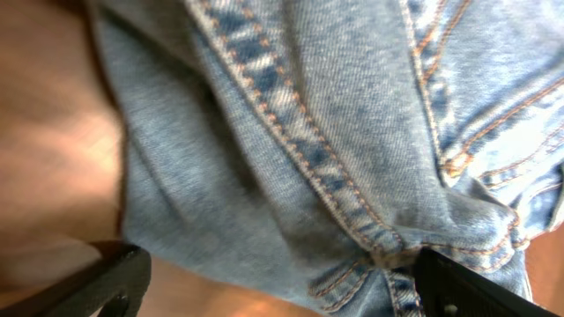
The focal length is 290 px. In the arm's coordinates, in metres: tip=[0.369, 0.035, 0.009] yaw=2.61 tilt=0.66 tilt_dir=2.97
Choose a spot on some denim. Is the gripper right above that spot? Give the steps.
Denim: at (345, 128)
Where the gripper would land: (265, 248)
Offset right in the picture: about 0.019 m
Offset up in the picture: about 0.044 m
Picture right, in the arm's axes = (cos(yaw), sin(yaw)) = (cos(2.61), sin(2.61)) = (-0.862, 0.507)
Picture up, in the arm's axes = (-sin(yaw), cos(yaw)) = (-0.507, -0.862)
Move = offset right * picture right + offset up * picture up = 0.019 * (-0.862, 0.507) + 0.044 * (-0.507, -0.862) = (-0.039, -0.028) m
Target = tip + move = (0.369, 0.035) + (-0.039, -0.028) = (0.330, 0.007) m
Length of the move = sqrt((-0.039)^2 + (-0.028)^2) = 0.048 m
Lined up (within 0.02 m)? 0.048 >= 0.02, so no
